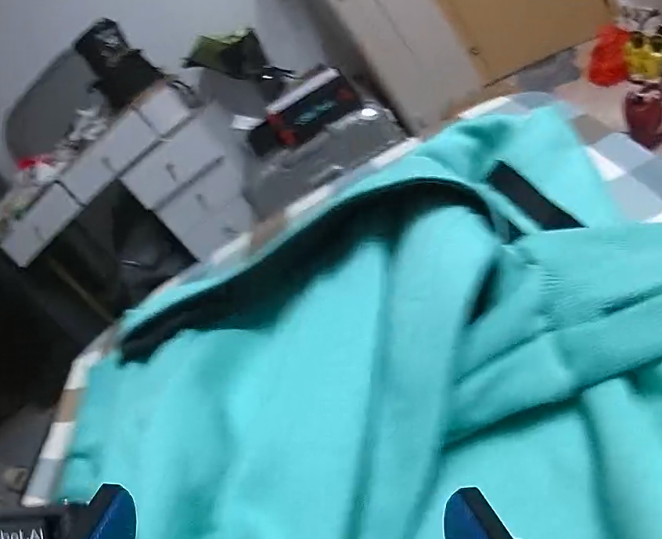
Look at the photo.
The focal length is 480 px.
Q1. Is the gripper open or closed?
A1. The gripper is open, with its two fingers well apart.

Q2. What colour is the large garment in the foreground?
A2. Turquoise green

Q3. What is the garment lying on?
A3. The garment is lying on a surface with a checked pattern.

Q4. Compare the spot at x=660, y=305 with point x=2, y=63: which one is closer to the camera?
A4. The spot at x=660, y=305

